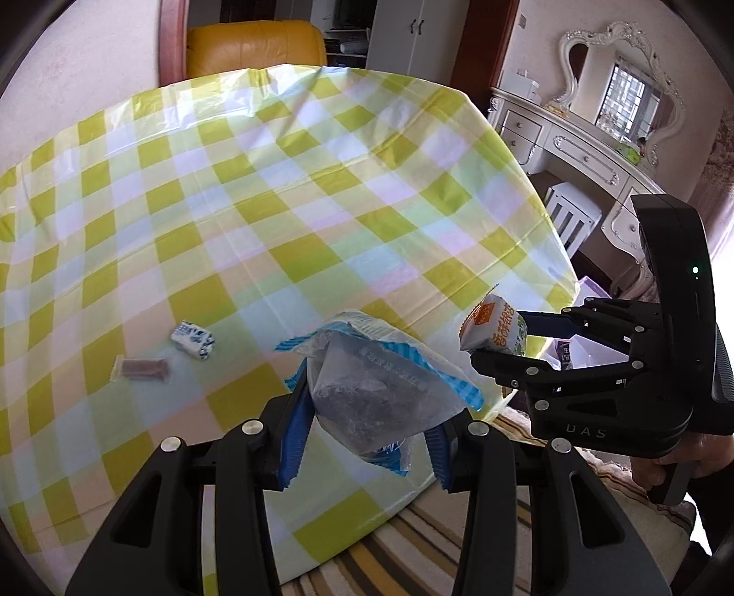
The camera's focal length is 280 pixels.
Find the distance between the spot at pixel (292, 354) and the camera. Say it as you would aloud.

Eight inches.

How much distance separates the camera from the yellow checked table at (275, 206)? Say it as you would aloud.

Thirteen inches.

Is the spot at pixel (395, 536) less than 9.5 inches from the camera?

Yes.

